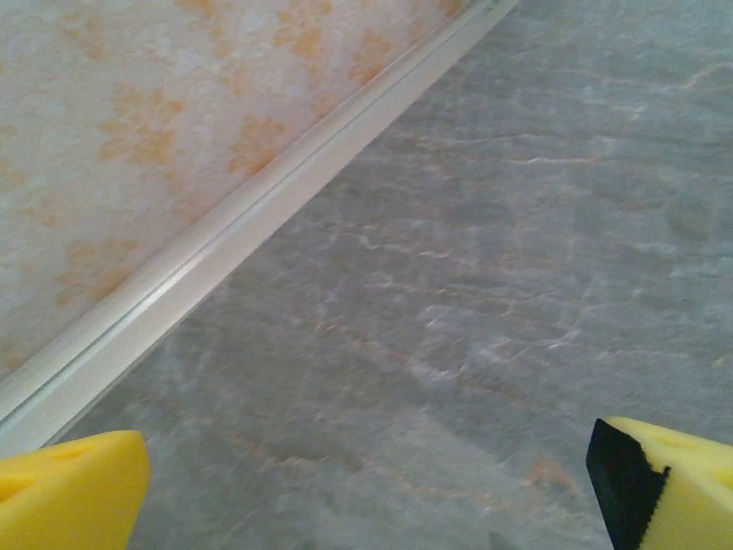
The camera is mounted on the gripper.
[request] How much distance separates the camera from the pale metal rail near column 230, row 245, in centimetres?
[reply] 25.4 centimetres
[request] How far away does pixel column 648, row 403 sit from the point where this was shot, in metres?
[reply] 0.174 metres
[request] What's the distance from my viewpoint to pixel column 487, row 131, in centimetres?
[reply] 28.1 centimetres
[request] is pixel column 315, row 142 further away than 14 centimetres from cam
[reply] Yes
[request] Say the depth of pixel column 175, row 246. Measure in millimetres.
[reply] 291 millimetres
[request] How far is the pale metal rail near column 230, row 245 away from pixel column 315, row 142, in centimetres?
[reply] 10.6 centimetres
